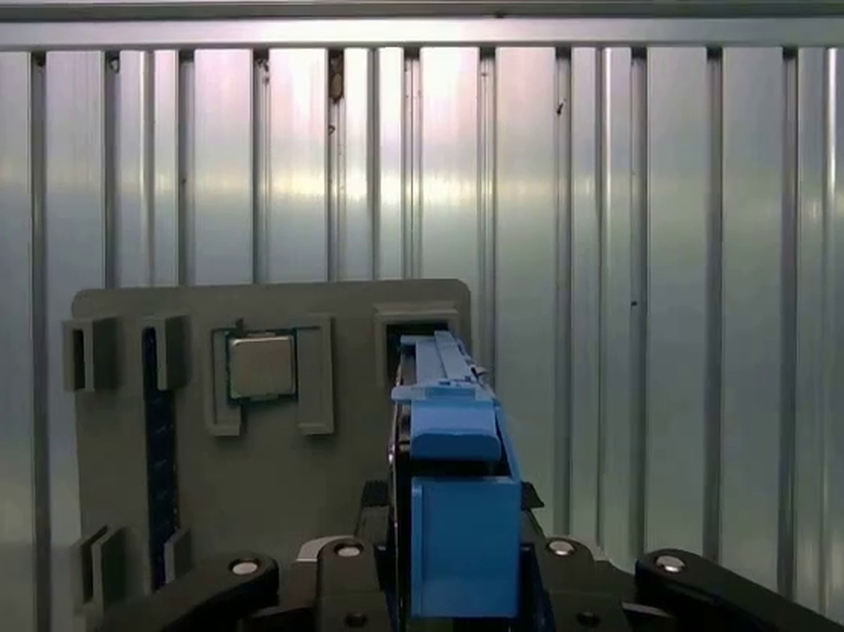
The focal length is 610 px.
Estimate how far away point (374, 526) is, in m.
0.128
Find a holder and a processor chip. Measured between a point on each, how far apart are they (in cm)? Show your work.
Holder: at (119, 512), depth ≈ 31.4 cm
Processor chip: at (261, 367), depth ≈ 30.3 cm
Difference in the image plane ≈ 11.0 cm
Depth difference = 31.4 − 30.3 = 1.1 cm
Straight-line distance = √(difference in the image plane² + depth difference²) = √(11.0² + 1.1²) = 11.1 cm
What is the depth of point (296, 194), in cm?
32.0
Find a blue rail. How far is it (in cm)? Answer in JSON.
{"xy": [456, 512], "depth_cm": 11.6}
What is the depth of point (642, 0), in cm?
31.4
